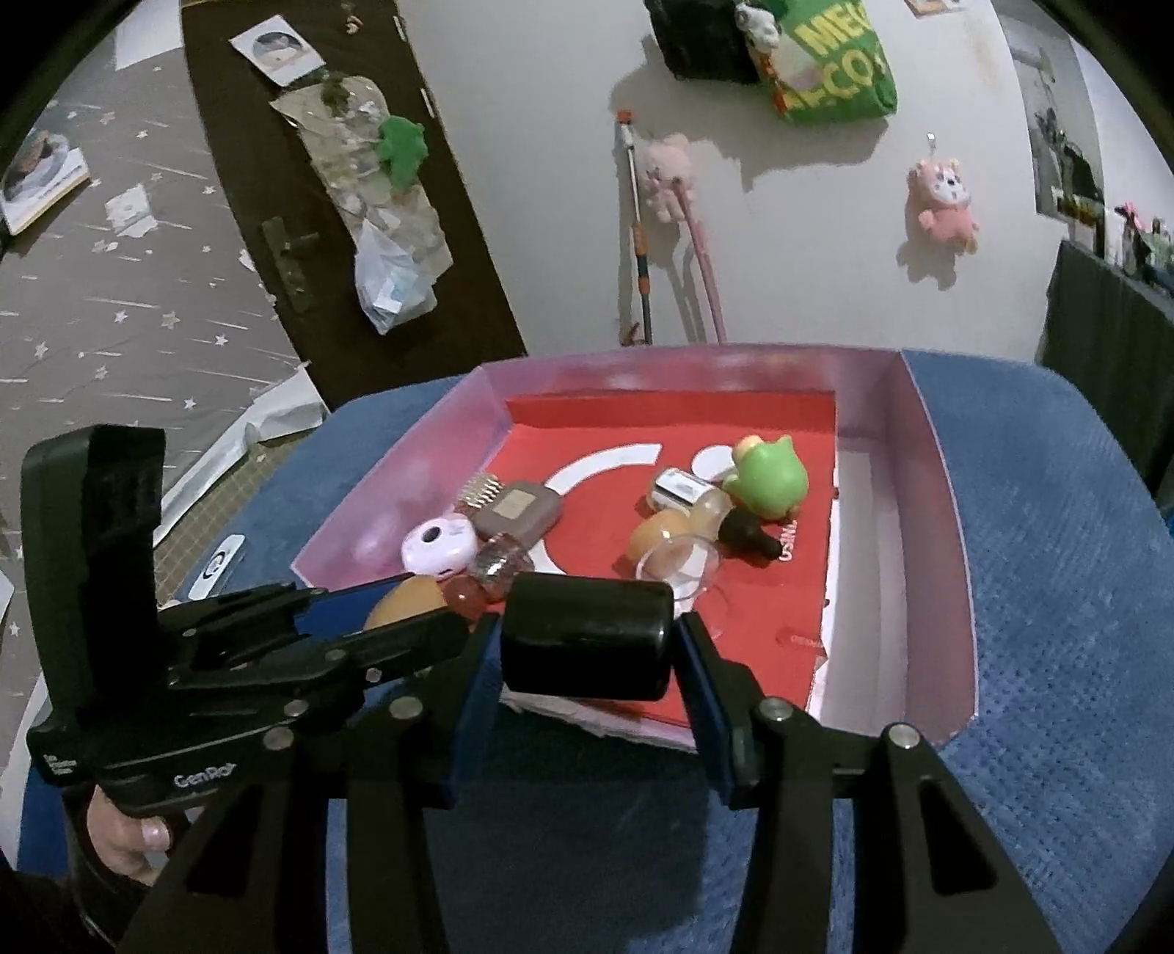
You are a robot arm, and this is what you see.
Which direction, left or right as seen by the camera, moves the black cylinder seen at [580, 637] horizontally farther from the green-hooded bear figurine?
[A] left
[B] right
A
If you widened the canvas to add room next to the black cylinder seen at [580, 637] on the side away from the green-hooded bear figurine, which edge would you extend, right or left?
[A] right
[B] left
B
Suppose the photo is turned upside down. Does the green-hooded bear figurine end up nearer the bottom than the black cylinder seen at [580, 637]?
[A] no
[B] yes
B
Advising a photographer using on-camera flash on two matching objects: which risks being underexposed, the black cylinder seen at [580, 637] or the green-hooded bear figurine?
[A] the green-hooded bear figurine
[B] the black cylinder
A
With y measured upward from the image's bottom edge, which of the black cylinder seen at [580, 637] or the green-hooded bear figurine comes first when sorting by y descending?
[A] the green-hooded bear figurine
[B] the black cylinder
A
